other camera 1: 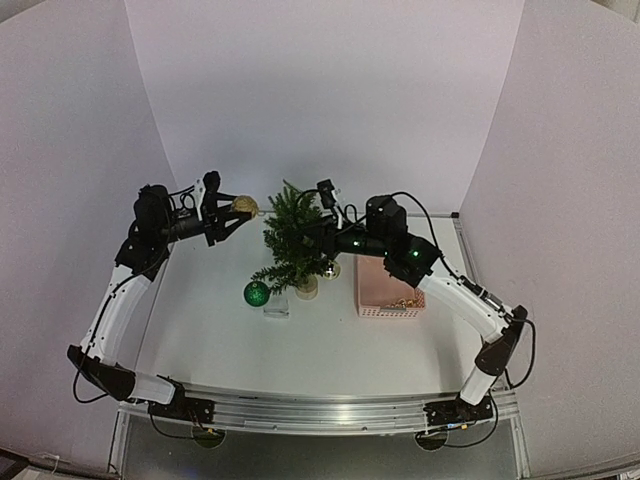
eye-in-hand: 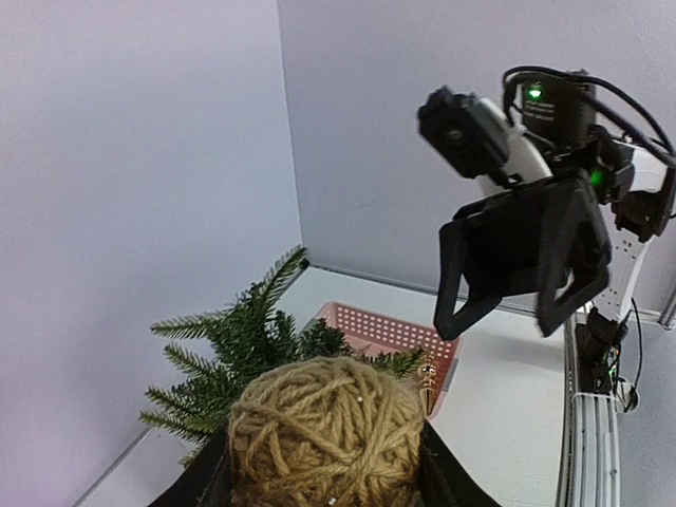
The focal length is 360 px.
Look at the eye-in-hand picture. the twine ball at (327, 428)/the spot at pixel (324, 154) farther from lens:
spot at pixel (324, 154)
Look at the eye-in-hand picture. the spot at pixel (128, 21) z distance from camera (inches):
16
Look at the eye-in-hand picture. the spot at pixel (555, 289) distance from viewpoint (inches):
6
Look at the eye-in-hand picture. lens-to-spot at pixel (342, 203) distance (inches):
36
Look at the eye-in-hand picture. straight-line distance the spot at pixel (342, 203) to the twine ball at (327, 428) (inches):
34
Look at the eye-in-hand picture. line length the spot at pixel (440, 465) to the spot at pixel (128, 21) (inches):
25
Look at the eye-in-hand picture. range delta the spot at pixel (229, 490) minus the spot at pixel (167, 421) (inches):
-8
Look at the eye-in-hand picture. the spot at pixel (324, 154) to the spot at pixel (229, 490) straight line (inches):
34
